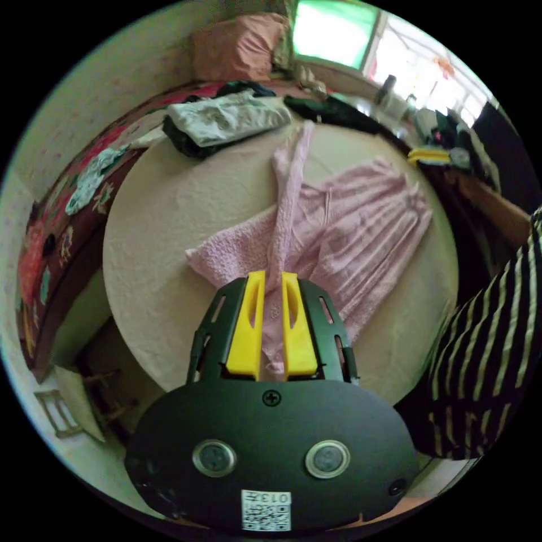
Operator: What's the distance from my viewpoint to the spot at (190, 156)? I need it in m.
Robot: 0.245 meters
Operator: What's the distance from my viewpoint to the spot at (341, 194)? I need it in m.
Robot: 0.264 meters
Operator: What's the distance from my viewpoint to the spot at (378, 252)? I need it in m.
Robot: 0.226 meters
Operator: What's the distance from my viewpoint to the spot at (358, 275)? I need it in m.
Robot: 0.209 meters
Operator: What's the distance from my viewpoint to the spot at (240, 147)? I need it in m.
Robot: 0.282 meters
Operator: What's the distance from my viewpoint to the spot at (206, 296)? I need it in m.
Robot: 0.204 meters
